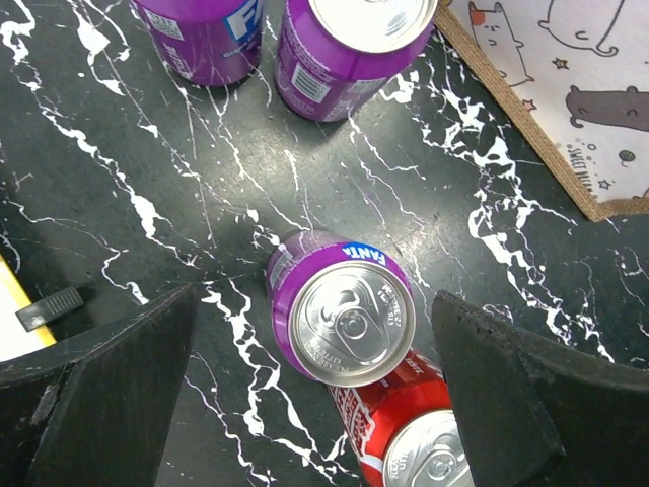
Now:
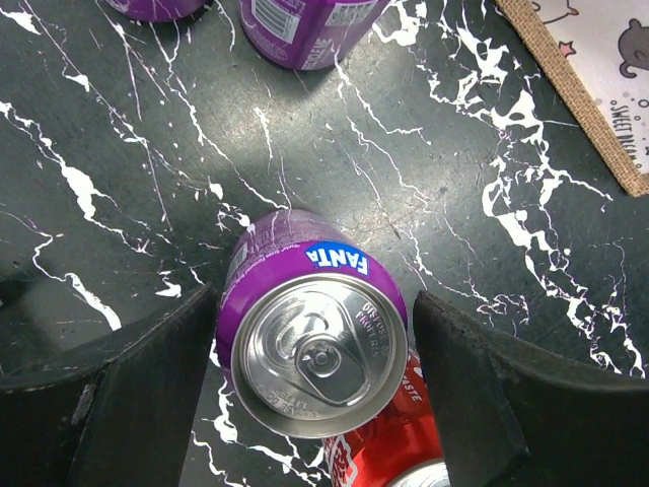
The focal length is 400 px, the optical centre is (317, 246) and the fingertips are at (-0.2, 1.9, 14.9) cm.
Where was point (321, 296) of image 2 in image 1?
[353, 278]
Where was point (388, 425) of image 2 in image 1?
[397, 390]
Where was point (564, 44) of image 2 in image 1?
[527, 101]
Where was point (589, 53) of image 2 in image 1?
[546, 108]
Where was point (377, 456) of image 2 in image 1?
[389, 412]
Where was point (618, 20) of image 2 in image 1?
[562, 86]
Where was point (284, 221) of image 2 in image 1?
[309, 238]
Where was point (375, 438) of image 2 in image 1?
[387, 401]
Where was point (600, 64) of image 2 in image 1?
[555, 117]
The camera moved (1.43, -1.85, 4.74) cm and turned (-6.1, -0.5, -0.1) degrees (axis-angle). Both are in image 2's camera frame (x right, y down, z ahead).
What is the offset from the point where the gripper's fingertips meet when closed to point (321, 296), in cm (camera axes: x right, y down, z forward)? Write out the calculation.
Same point in image 1: (353, 278)
Lens distortion: small
Without the rotation = (353, 278) rotated by (6.1, 0.5, 0.1) degrees = (356, 235)
Parallax in y = 235 - 296 = -61 px
Pixels from centre = 235 - 246 = -11 px
Depth = (focal length * move down - pixels from centre * move ahead) / parallax = (400 * (-1.85) - (-11) * 4.74) / (-61) = (-740 - (-52.14)) / (-61) = -687.86 / (-61) = 11.3 cm
Right of the camera = (x - centre x) * depth / focal length = (321 - 317) * 11.3 / 400 = 0.1 cm
Down from the camera = (y - centre y) * depth / focal length = (296 - 246) * 11.3 / 400 = 1.4 cm
Offset = (right, down, depth) - fingertips = (0.1, 1.4, 11.3) - (-0.2, 1.9, 14.9) = (0.3, -0.5, -3.6) cm
Between the fingers? no
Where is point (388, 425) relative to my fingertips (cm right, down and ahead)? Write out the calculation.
Same point in image 1: (397, 390)
Lens distortion: small
Without the rotation = (397, 390) rotated by (6.1, 0.5, 0.1) degrees = (398, 344)
Parallax in y = 344 - 425 = -81 px
Pixels from centre = 344 - 246 = 98 px
Depth = (focal length * move down - pixels from centre * move ahead) / parallax = (400 * (-1.85) - 98 * 4.74) / (-81) = (-740 - 464.52) / (-81) = -1204.52 / (-81) = 14.9 cm
Right of the camera = (x - centre x) * depth / focal length = (388 - 317) * 14.9 / 400 = 2.6 cm
Down from the camera = (y - centre y) * depth / focal length = (425 - 246) * 14.9 / 400 = 6.7 cm
Offset = (right, down, depth) - fingertips = (2.6, 6.7, 14.9) - (-0.2, 1.9, 14.9) = (2.8, 4.8, 0.0) cm
Between the fingers? no
